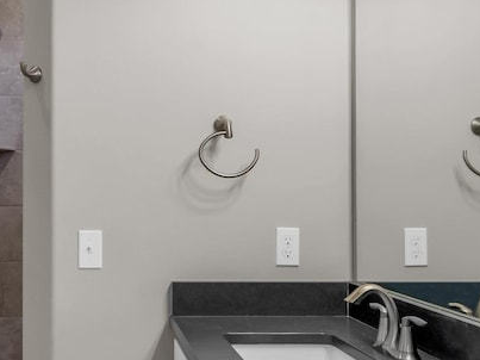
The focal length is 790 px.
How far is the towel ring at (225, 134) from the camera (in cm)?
233.6
